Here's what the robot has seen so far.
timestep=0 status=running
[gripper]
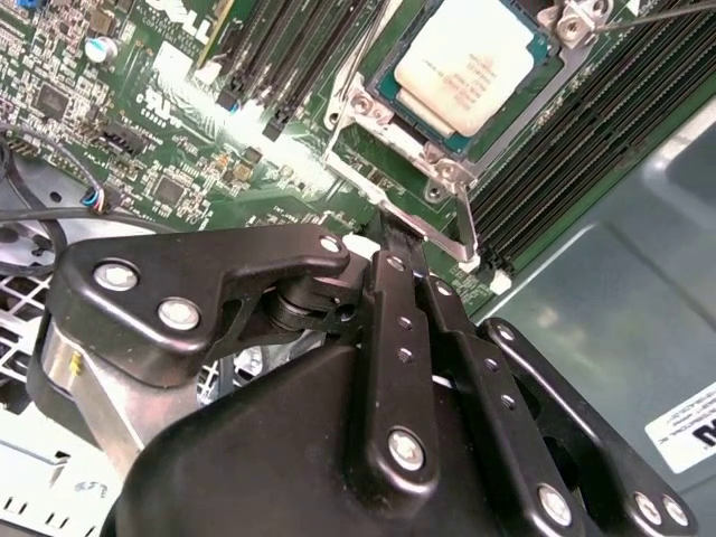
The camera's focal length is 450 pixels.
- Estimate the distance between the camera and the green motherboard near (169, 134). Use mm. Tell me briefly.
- About 195 millimetres from the camera.
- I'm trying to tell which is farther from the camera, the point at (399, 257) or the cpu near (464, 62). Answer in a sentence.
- My answer is the cpu near (464, 62).
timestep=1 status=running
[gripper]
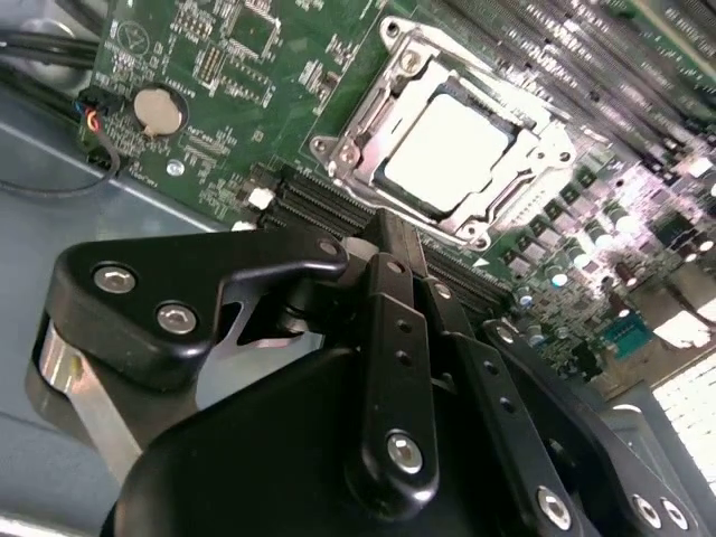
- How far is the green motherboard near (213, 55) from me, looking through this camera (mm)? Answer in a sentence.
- It's roughly 178 millimetres from the lens.
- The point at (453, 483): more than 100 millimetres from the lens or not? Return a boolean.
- False
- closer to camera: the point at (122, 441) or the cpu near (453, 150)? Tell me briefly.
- the point at (122, 441)
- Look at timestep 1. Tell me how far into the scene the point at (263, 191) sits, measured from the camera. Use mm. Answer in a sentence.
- Its depth is about 195 millimetres.
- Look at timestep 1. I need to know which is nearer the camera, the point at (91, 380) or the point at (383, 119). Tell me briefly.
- The point at (91, 380), I think.
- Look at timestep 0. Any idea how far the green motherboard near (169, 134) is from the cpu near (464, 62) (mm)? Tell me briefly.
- Looks like 128 millimetres.
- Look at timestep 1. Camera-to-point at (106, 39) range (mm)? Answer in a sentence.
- The camera is 176 millimetres from the point at (106, 39).
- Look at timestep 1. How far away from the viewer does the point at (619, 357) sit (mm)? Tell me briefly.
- Roughly 255 millimetres from the viewpoint.
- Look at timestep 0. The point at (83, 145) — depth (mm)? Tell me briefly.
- Close to 198 millimetres.
